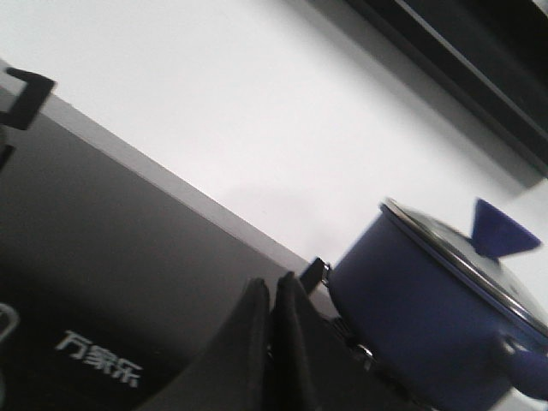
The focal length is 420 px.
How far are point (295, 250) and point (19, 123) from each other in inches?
15.14

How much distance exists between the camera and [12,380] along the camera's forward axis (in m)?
0.183

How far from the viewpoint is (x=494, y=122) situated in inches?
20.93

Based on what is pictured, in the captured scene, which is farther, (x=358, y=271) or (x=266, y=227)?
(x=266, y=227)

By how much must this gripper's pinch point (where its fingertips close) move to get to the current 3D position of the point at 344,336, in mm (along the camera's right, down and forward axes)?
(56, 84, 220)

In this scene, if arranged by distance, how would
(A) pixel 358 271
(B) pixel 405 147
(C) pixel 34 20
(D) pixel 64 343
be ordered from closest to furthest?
1. (D) pixel 64 343
2. (A) pixel 358 271
3. (C) pixel 34 20
4. (B) pixel 405 147

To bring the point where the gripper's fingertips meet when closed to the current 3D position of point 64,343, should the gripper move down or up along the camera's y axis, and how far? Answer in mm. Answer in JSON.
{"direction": "down", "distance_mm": 46}

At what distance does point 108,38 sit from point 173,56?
77 mm

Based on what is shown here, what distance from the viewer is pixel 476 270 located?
0.885 ft

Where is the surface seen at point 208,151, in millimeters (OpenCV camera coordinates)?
(-87, -49, 558)

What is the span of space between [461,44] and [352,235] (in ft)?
0.937

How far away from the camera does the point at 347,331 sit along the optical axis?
13.10 inches

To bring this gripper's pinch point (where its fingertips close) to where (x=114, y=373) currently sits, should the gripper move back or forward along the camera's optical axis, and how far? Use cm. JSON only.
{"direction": "forward", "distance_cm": 10.5}

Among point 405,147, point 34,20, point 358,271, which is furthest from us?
point 405,147

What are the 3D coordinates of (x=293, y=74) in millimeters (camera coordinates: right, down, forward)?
(24, -147, 541)

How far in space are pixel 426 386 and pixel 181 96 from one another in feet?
1.361

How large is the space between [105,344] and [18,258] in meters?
0.073

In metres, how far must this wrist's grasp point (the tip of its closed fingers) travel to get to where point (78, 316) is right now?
0.169

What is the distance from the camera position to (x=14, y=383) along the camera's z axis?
0.182m

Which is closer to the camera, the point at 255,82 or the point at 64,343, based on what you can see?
the point at 64,343

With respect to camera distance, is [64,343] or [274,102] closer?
[64,343]

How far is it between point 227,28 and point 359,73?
0.177m

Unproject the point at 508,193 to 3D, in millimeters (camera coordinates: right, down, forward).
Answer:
(344, 8, 627)

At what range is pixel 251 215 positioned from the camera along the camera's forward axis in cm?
59.0

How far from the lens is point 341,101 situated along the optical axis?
0.558 m

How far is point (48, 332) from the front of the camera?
0.216 meters

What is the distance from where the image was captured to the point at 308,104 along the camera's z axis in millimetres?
555
